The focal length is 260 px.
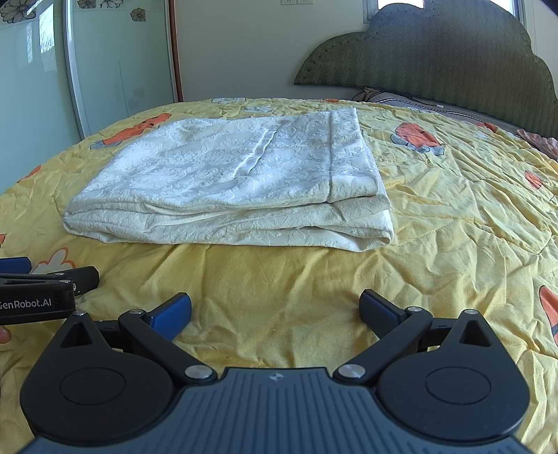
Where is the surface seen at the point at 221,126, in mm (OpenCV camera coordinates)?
(-68, -135, 306)

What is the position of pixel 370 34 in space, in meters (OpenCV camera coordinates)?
(0.504, -1.054, 1.021)

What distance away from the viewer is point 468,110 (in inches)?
43.12

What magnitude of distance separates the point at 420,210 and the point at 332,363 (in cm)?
17.2

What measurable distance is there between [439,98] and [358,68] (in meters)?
0.503

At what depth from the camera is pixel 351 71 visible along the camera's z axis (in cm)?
117.4

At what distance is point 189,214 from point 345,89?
1414mm

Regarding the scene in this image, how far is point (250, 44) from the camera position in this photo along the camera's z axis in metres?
1.214

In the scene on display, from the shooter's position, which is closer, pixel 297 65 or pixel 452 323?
pixel 452 323

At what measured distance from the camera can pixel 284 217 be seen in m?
0.174

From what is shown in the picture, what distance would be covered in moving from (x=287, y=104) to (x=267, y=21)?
0.989m

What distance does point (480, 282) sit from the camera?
0.468 ft

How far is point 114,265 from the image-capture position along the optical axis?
0.566ft

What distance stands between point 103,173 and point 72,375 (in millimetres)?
251

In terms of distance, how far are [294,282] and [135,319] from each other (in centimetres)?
10.4

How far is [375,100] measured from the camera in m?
1.000

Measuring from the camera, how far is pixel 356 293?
0.509 feet

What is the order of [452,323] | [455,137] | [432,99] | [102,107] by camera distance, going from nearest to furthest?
[452,323] → [455,137] → [102,107] → [432,99]

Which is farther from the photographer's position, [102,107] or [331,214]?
[102,107]

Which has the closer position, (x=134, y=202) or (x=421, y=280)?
(x=421, y=280)

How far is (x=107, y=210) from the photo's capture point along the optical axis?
0.584ft

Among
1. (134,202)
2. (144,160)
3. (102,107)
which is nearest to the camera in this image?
(134,202)

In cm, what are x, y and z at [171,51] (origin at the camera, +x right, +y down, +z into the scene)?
(-64.6, -113.2, 124.6)
